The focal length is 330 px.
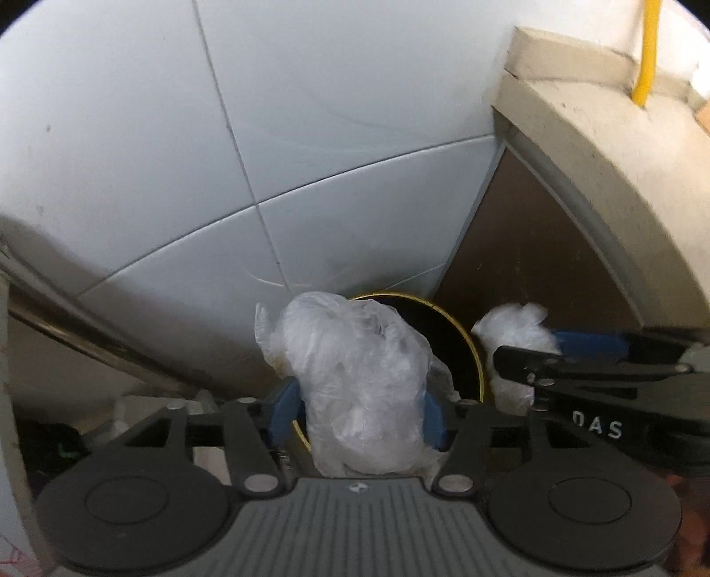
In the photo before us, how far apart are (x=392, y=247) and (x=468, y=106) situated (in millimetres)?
182

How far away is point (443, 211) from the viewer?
34.0cm

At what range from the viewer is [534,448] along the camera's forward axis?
0.06 m

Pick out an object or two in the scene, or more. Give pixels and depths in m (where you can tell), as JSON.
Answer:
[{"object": "wall tiles", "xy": [311, 111], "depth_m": 0.171}, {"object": "crumpled plastic bag", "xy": [355, 377], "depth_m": 0.133}, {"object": "pipe", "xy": [648, 49]}]

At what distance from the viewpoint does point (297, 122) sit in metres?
0.17

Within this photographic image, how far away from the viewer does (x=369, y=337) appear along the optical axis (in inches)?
5.61

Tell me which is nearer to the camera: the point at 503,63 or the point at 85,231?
the point at 85,231

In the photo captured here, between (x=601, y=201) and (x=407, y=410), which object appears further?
(x=601, y=201)

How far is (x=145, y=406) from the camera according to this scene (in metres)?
0.35

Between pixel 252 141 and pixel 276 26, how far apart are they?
0.07 m

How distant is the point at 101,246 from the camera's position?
0.17 metres

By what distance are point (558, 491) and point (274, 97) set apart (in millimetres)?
201

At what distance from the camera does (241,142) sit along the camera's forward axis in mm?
169

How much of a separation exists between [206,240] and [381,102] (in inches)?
6.18

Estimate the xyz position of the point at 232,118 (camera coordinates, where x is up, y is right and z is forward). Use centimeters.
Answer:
(10.3, -6.8, 15.1)

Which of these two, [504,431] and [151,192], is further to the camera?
[151,192]

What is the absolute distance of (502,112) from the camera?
0.22 m

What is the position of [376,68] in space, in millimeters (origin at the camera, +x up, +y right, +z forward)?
(140, 11, 159)
